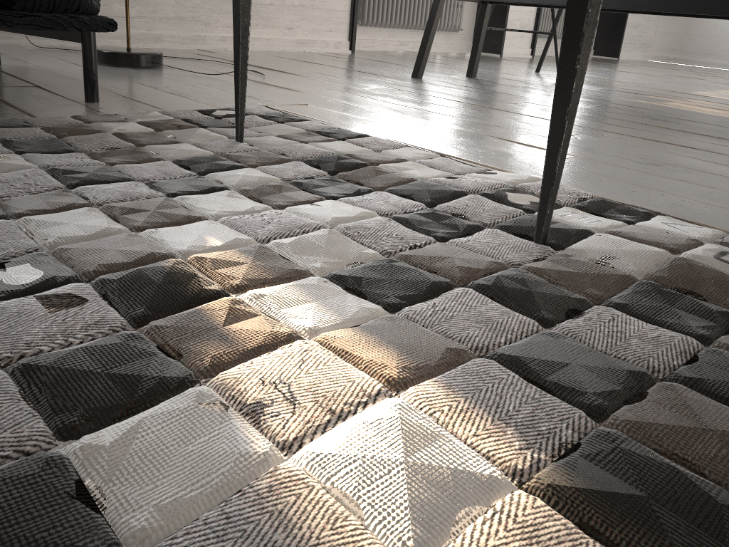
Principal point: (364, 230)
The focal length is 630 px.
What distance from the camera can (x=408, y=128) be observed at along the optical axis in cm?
166

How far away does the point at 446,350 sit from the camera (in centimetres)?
52

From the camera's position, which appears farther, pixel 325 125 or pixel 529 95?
pixel 529 95

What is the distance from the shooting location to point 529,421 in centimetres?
44

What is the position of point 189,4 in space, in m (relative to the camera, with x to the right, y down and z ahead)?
(-0.96, -1.24, 3.46)

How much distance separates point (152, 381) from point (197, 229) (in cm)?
32

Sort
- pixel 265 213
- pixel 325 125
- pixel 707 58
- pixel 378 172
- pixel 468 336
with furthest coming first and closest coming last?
pixel 707 58 → pixel 325 125 → pixel 378 172 → pixel 265 213 → pixel 468 336

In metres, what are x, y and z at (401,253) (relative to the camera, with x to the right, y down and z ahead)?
(0.04, 0.03, 0.74)

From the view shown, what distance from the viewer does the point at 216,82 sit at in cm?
224

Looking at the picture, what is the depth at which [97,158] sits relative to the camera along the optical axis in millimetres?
1073

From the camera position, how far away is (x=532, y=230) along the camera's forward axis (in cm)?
85

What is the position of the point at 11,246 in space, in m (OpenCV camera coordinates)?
(-0.38, 0.02, 0.67)

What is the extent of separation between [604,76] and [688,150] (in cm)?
274

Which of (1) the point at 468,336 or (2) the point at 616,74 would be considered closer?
(1) the point at 468,336

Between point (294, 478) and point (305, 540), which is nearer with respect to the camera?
point (305, 540)

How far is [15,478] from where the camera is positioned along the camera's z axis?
0.36m

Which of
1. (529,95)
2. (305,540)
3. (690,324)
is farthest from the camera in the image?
(529,95)

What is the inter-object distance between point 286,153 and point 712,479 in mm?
920

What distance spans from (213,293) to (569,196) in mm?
662

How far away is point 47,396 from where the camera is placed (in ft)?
1.40

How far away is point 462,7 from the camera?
532 cm

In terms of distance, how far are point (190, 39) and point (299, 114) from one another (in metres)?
2.08

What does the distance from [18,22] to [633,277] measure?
1409mm
